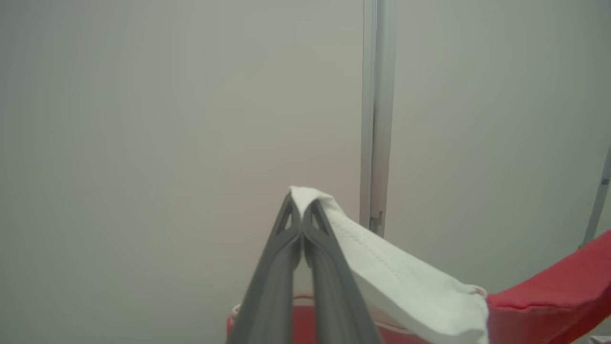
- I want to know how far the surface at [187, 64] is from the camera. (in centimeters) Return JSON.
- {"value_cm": 33.2}
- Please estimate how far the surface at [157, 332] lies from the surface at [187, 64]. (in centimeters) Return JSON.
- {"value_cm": 48.2}
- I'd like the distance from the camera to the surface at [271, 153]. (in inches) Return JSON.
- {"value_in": 15.6}
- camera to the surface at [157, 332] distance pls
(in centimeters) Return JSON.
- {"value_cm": 43.2}
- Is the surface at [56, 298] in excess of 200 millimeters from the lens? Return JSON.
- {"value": true}
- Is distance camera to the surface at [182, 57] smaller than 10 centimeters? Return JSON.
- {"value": false}
